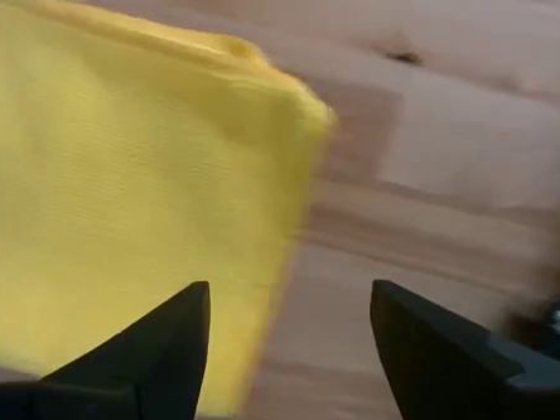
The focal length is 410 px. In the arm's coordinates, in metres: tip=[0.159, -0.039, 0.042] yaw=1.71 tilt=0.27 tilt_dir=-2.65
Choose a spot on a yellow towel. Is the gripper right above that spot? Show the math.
Yellow towel: pixel (85, 143)
Spot straight below the gripper: (295, 257)
Error right in the picture ~ -0.086 m
Error up in the picture ~ 0.046 m
Picture right, in the arm's axes = (cos(yaw), sin(yaw)) = (cos(1.71), sin(1.71)) = (-0.139, 0.990)
Picture up, in the arm's axes = (-sin(yaw), cos(yaw)) = (-0.990, -0.139)
Move = error right * picture right + error up * picture up = -0.086 * (-0.139, 0.990) + 0.046 * (-0.990, -0.139) = (-0.034, -0.092) m
Target = tip + move = (0.159, -0.039) + (-0.034, -0.092) = (0.125, -0.131) m
Length of the move = sqrt((-0.034)**2 + (-0.092)**2) = 0.098 m
Lined up (within 0.02 m)? 0.098 >= 0.02, so no
